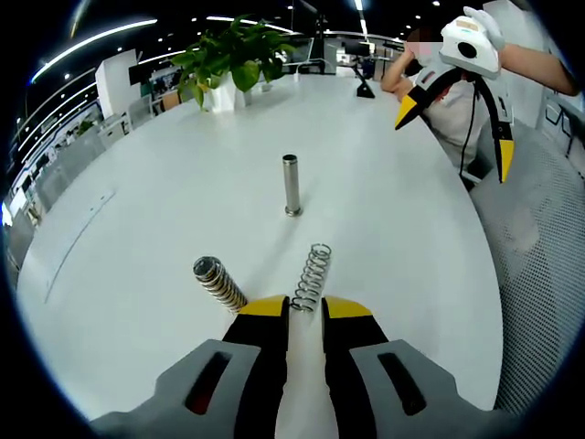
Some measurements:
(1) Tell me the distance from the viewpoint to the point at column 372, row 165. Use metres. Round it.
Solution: Approx. 0.25 m
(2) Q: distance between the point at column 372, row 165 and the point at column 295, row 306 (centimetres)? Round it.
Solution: Approx. 21 cm
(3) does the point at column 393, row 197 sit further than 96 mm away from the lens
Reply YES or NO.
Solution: YES
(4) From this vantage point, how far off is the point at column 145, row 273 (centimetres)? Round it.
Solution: Approx. 13 cm
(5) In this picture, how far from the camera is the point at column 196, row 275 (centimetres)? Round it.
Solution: Approx. 8 cm
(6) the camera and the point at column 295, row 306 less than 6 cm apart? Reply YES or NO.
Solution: NO
